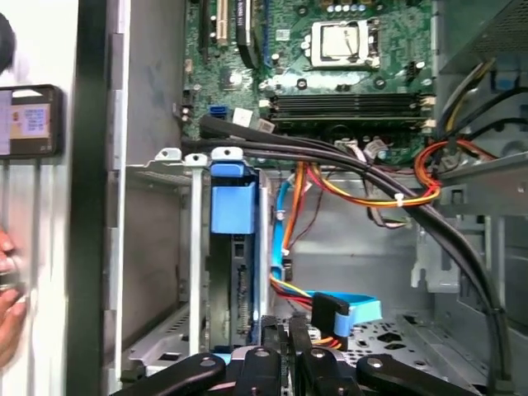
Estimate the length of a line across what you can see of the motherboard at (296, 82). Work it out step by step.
Physical size ~ 24.4 cm
Edge pixels: (185, 82), (434, 82)
Size in pixels = 434 - 185 = 249 px
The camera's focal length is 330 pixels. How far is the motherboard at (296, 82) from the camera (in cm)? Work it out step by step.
Distance = focal length * physical size / size in pixels = 330 * 24.4 / 249 = 32.3 cm
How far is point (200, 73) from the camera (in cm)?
33.1
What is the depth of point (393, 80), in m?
0.313
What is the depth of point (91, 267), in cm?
17.0
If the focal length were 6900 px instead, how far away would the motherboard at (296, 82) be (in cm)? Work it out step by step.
Distance = focal length * physical size / size in pixels = 6900 * 24.4 / 249 = 676.1 cm
